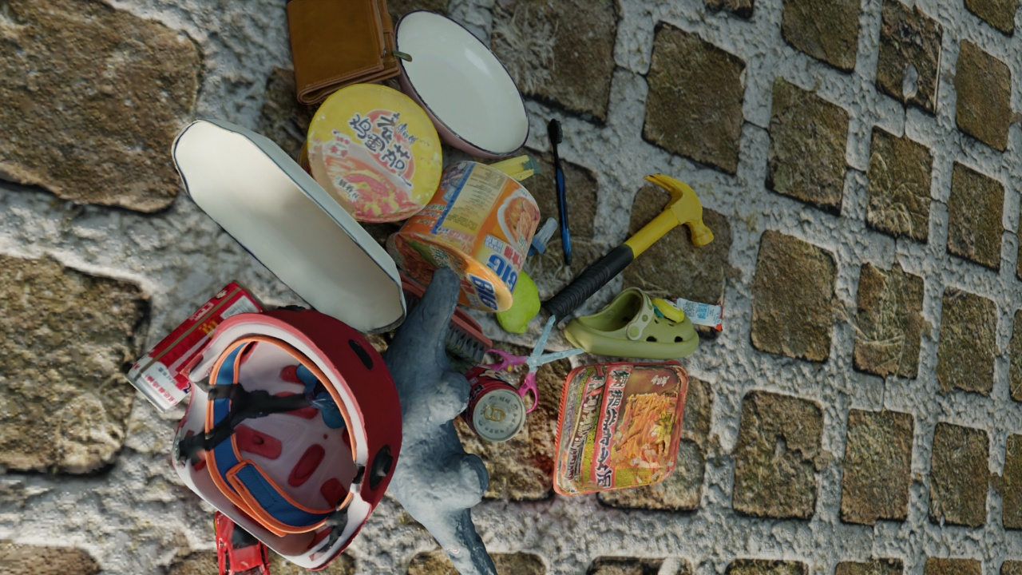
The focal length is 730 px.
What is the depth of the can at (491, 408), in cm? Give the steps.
Opposite edges: (492, 369), (492, 442)
Real span across the view ≈ 8.2 cm
Span in the image = 442 − 369 = 73 px
Depth = focal length × real span ÷ span in the image = 730 × 8.2 ÷ 73 = 82.0 cm
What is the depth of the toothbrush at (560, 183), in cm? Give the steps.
Opposite edges: (554, 118), (565, 264)
Real span across the view ≈ 18.7 cm
Span in the image = √((565 − 554)² + (264 − 118)²) = 146 px
Depth = focal length × real span ÷ span in the image = 730 × 18.7 ÷ 146 = 93.5 cm
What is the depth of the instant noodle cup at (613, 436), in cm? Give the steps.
Opposite edges: (556, 426), (682, 426)
Real span across the view ≈ 15.6 cm
Span in the image = 682 − 556 = 126 px
Depth = focal length × real span ÷ span in the image = 730 × 15.6 ÷ 126 = 90.4 cm
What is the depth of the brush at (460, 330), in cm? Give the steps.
Opposite edges: (400, 271), (480, 363)
Real span across the view ≈ 13.6 cm
Span in the image = √((480 − 400)² + (363 − 271)²) = 122 px
Depth = focal length × real span ÷ span in the image = 730 × 13.6 ÷ 122 = 81.4 cm
